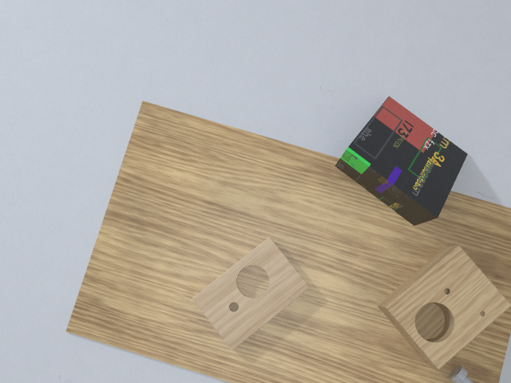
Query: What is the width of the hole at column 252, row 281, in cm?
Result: 2.7
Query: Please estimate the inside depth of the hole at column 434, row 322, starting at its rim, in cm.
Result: 2.6
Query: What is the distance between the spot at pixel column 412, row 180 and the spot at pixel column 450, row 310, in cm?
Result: 10.6
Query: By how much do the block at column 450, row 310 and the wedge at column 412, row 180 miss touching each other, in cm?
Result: 3.0
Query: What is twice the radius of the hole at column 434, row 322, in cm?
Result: 3.1
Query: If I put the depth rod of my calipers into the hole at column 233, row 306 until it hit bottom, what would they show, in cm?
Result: 0.9
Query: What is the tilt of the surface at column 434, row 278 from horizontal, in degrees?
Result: 0
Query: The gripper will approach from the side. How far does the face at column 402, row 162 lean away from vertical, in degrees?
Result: 48
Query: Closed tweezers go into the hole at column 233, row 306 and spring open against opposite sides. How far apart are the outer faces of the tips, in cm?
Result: 0.8
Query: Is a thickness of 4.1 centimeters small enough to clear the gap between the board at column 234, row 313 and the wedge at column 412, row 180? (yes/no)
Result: Yes.
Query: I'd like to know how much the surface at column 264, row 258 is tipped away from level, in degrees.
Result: 0
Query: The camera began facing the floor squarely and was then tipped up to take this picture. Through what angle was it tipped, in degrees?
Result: 8
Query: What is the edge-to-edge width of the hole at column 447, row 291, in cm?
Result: 0.5
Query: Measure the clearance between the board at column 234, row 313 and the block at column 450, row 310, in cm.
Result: 5.9
